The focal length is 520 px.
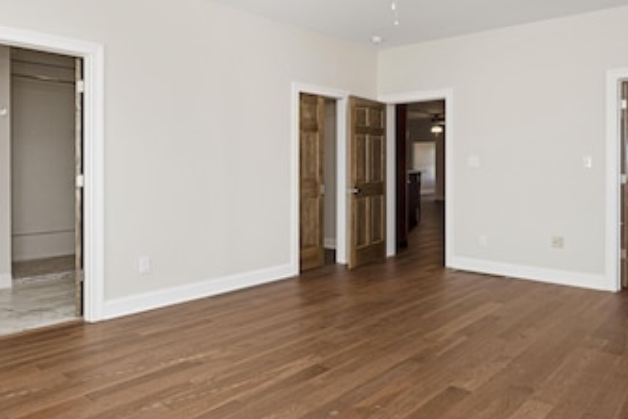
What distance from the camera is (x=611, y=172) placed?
4879 mm

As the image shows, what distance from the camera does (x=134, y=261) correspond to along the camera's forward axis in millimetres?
4435

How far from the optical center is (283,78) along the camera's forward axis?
18.2ft

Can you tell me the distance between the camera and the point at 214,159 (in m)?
4.98

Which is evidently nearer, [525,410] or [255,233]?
[525,410]

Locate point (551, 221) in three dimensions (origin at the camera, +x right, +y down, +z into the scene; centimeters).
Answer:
(251, 12, 535)

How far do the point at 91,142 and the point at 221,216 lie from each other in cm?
141

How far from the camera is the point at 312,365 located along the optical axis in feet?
10.8

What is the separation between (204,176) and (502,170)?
3225 mm

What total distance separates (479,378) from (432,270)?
3.03 meters

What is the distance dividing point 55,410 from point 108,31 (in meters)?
2.80

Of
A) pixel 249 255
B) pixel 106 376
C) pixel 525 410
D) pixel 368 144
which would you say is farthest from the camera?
pixel 368 144

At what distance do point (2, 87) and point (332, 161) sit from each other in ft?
12.8

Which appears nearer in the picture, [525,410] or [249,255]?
[525,410]

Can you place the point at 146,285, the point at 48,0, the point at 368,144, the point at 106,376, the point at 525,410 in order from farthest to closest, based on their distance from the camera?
the point at 368,144 → the point at 146,285 → the point at 48,0 → the point at 106,376 → the point at 525,410

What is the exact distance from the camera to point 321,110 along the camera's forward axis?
6.09m

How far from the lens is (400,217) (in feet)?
24.1

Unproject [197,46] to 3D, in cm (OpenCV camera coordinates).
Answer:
(-107, -152, 472)

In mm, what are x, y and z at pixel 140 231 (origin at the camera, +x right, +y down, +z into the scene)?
(-1449, 165, 4462)

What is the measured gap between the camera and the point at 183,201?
187 inches

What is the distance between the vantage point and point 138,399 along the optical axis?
2.87 metres

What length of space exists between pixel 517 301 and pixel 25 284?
487 centimetres

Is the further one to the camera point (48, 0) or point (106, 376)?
point (48, 0)
